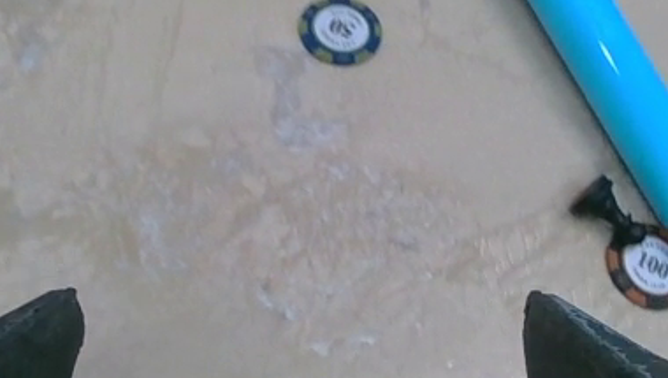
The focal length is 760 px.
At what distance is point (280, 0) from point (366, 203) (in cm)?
11.3

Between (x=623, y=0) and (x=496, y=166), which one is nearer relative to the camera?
(x=496, y=166)

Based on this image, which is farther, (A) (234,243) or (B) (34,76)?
(B) (34,76)

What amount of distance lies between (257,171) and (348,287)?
0.063m

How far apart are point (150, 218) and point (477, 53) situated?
0.175 meters

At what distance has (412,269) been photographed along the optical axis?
0.311m

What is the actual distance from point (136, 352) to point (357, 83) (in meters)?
0.154

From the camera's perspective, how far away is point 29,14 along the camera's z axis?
13.42 inches

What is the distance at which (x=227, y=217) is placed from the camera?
310 mm

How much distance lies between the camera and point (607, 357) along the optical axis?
4.11 inches

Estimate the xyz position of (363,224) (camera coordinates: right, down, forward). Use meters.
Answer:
(0.012, 0.015, 0.317)

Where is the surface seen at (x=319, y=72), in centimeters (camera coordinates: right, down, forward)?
(-0.7, -5.3, 34.9)

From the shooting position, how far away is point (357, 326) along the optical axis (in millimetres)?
297

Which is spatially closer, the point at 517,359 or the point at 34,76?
the point at 517,359

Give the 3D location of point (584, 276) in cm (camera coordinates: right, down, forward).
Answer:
(10.7, 3.7, 32.0)

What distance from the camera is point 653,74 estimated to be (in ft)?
1.099

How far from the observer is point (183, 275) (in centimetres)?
29.7

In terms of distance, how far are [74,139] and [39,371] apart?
205 mm

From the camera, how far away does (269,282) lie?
0.985 feet

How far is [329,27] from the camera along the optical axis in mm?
359

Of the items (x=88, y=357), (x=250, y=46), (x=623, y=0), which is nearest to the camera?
(x=88, y=357)

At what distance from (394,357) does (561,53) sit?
0.551ft

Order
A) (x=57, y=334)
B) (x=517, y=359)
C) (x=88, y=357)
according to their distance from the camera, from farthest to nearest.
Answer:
(x=517, y=359), (x=88, y=357), (x=57, y=334)
